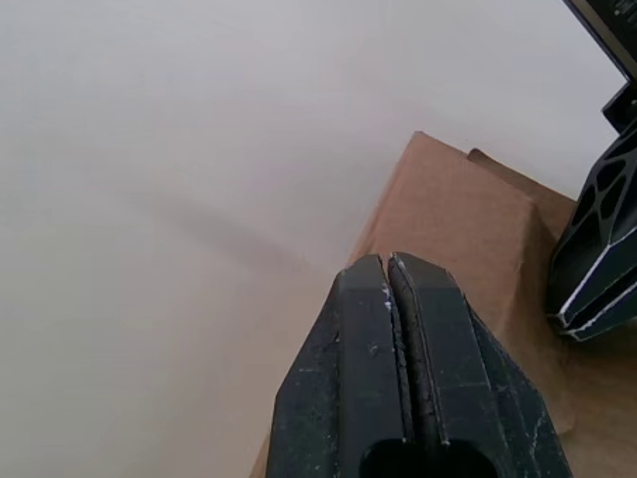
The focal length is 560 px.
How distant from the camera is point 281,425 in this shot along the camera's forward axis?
0.203ft

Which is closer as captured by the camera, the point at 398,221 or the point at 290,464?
the point at 290,464

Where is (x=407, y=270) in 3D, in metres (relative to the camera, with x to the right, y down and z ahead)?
(0.013, 0.005, 0.082)

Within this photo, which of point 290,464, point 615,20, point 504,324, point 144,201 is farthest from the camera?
point 144,201

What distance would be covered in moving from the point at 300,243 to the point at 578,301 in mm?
113

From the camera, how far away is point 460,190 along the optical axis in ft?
0.428

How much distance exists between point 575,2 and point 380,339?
0.126 metres

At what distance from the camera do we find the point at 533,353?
0.107 m

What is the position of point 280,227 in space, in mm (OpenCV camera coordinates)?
(-14, -5, 212)

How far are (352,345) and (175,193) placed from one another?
0.155m

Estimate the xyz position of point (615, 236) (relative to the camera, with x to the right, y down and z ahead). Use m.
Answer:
(0.062, 0.000, 0.112)

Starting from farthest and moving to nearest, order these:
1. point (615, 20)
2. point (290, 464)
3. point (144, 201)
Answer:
point (144, 201), point (615, 20), point (290, 464)

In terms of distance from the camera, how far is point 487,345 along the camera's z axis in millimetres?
69

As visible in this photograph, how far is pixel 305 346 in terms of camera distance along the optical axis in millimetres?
73

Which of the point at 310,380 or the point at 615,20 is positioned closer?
the point at 310,380

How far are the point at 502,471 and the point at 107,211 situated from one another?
17.0 cm

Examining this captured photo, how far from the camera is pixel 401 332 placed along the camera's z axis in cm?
7.2

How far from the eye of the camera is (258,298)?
187 mm

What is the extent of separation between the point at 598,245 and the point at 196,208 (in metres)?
0.139

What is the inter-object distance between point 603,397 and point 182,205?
0.151 metres

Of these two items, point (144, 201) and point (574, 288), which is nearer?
point (574, 288)

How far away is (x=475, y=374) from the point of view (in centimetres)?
6.3

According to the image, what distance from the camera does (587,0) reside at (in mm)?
143
